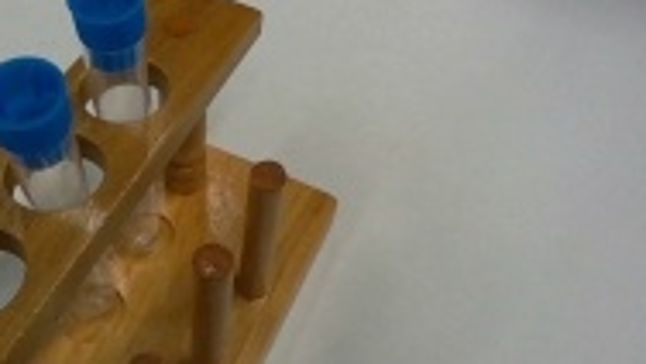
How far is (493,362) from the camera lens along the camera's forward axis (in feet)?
0.810

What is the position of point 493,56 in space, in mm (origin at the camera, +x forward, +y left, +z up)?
(336, -75, 56)

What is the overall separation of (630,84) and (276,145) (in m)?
0.160

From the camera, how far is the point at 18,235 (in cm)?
15.5

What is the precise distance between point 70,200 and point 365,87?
0.181 meters

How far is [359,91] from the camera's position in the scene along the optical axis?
314 mm

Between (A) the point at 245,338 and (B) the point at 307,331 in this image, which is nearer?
(A) the point at 245,338

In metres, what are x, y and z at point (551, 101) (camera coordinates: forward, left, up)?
(0.323, -0.096, 0.035)

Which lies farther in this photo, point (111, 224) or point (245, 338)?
point (245, 338)

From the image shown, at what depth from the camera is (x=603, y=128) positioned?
1.035 feet

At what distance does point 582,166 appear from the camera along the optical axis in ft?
0.991

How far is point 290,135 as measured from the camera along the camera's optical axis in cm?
29.5

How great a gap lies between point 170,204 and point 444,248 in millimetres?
97

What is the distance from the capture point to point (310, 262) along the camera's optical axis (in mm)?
257

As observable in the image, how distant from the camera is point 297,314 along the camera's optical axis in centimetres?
24.9

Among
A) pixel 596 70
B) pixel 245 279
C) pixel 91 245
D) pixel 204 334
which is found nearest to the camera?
pixel 91 245

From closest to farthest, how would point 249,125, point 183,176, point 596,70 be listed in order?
point 183,176 < point 249,125 < point 596,70

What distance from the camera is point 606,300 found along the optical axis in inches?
10.46

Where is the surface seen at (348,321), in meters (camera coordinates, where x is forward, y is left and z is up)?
(0.250, -0.008, -0.044)

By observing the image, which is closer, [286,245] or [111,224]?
[111,224]

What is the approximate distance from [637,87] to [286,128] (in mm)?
157

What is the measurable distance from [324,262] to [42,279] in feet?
0.411

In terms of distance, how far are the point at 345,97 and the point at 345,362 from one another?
4.50 inches
